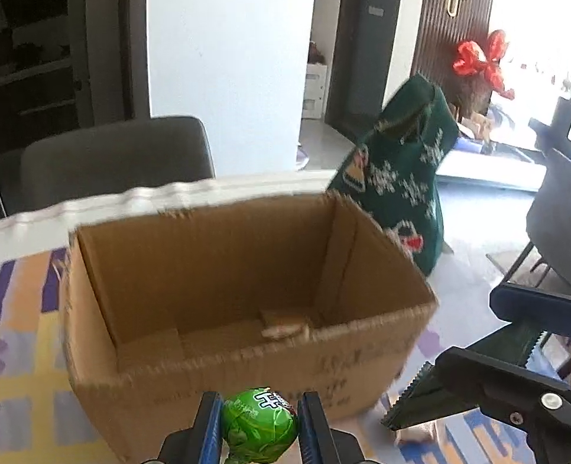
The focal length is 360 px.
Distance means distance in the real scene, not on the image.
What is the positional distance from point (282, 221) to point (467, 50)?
2.625 m

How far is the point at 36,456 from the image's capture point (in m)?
0.221

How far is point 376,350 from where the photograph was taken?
223 mm

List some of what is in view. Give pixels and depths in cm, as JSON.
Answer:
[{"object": "open cardboard box", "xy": [241, 317], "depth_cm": 37.3}, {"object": "green lollipop", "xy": [260, 424], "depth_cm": 9.9}]

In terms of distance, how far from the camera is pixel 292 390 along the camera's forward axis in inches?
8.48

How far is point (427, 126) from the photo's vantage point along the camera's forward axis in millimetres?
412

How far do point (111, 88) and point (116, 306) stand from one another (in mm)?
1338

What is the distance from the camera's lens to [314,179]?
28.19 inches

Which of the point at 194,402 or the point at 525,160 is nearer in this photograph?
the point at 194,402

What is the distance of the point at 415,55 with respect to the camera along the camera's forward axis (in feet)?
7.414

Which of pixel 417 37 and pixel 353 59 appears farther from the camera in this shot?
pixel 353 59

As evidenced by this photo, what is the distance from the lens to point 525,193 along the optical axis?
293.5 cm

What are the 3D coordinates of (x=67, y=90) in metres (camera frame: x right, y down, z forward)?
(-1.829, -1.349, 2.612)

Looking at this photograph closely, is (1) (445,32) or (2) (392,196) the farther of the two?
(1) (445,32)

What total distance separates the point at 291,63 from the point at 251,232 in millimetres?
1235

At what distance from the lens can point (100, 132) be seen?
1.989ft

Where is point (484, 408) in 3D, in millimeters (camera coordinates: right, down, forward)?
(74, 59, 106)

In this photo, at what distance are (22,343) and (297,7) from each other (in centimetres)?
137.8
